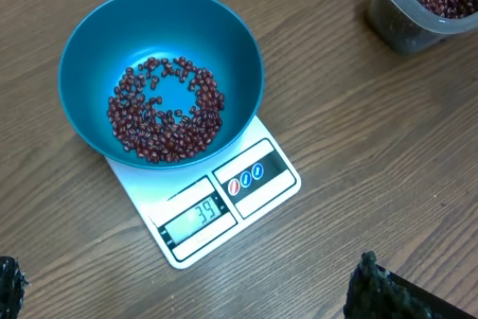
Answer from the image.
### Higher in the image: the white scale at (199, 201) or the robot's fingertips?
the white scale at (199, 201)

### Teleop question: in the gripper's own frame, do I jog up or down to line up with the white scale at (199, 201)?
down

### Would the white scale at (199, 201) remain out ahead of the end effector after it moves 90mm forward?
yes

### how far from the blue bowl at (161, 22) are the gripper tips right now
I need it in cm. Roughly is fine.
roughly 29cm

